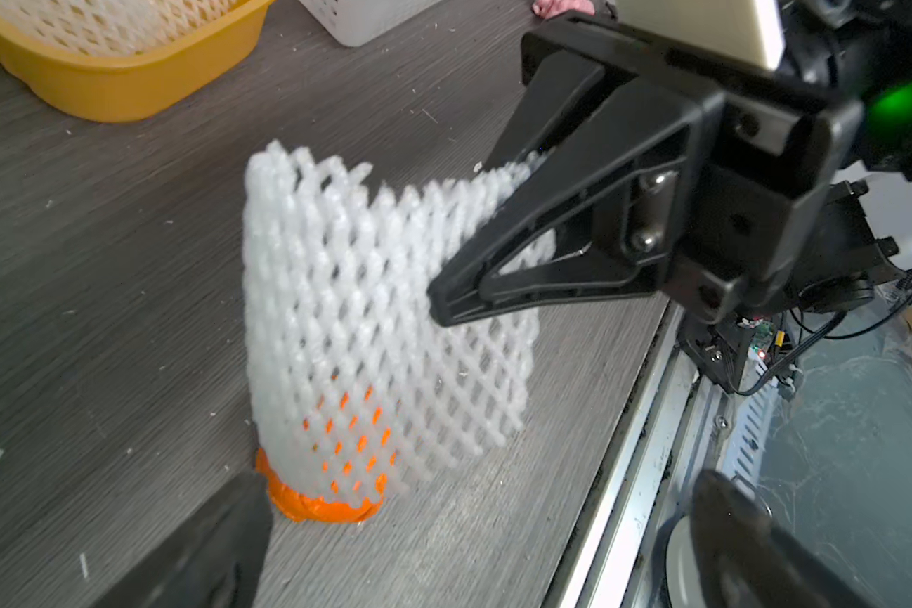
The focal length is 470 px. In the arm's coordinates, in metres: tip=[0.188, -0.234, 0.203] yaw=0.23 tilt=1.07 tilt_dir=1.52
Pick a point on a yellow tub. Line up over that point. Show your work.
Yellow tub: at (93, 88)
Spot straight below the gripper: (302, 521)
Gap right in the image ~ -0.141 m
Gap up in the image ~ 0.176 m
Image right, in the arm's axes = (cos(yaw), sin(yaw)) = (cos(0.23), sin(0.23)) = (0.974, 0.228)
Image up, in the arm's axes = (-sin(yaw), cos(yaw)) = (-0.228, 0.974)
Move = gap right * image right + gap up * image up = -0.141 * (0.974, 0.228) + 0.176 * (-0.228, 0.974) = (-0.177, 0.139) m
New position = tip + move = (0.188, -0.234) + (-0.177, 0.139) = (0.011, -0.095) m
Distance to move = sqrt((-0.177)**2 + 0.139**2) = 0.225 m
Lined up already (within 0.02 m)? 0.225 >= 0.02, so no
